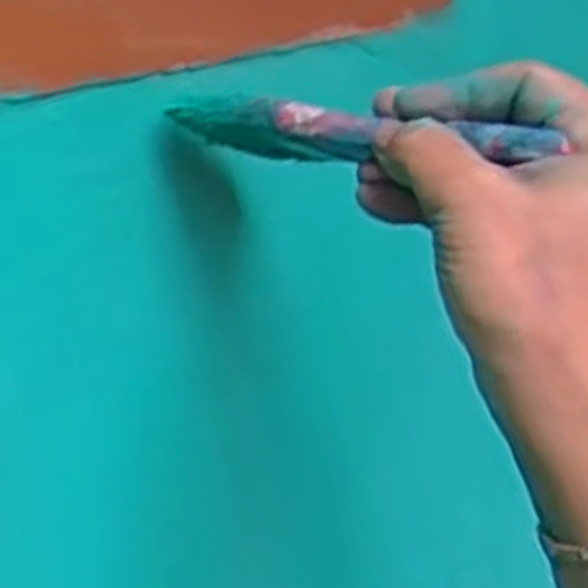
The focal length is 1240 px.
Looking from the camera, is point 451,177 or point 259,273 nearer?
point 451,177

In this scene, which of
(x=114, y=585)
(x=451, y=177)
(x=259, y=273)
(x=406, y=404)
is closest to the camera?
(x=451, y=177)

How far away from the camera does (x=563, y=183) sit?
36.5 cm

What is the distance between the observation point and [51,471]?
1.538 feet

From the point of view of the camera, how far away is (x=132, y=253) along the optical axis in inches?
19.62

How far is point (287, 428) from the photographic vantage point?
1.842ft

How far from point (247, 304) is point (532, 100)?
19.8 centimetres

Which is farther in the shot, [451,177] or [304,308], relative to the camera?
[304,308]

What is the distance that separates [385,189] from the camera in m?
0.438

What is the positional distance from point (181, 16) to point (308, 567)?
0.842ft

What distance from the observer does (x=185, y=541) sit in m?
0.523

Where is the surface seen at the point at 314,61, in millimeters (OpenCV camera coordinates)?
(10, -112, 594)

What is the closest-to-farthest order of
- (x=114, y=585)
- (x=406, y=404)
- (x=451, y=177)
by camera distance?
(x=451, y=177) < (x=114, y=585) < (x=406, y=404)

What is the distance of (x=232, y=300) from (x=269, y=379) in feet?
0.135

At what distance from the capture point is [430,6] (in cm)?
69.8

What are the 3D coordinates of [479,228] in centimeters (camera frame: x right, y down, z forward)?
(5.4, -1.9, 36.3)

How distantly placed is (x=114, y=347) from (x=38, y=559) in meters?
0.087

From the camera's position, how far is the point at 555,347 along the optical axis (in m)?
0.354

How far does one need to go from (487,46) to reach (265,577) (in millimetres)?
1140

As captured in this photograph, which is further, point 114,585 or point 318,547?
point 318,547

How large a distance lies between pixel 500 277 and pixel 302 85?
0.831 ft

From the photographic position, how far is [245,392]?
545mm

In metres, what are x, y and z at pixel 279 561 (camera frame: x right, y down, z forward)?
(-0.007, 0.121, 0.565)
